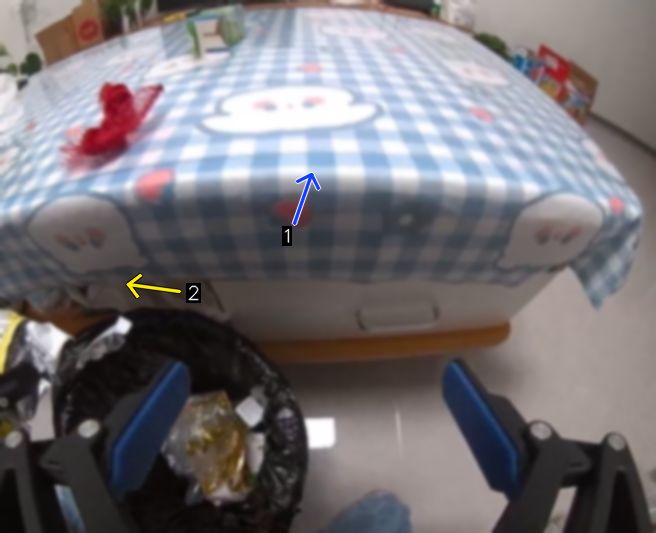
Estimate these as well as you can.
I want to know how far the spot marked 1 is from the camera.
approx. 15.6 cm
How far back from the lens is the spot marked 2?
approx. 33.6 cm
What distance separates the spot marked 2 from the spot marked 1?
approx. 30.8 cm
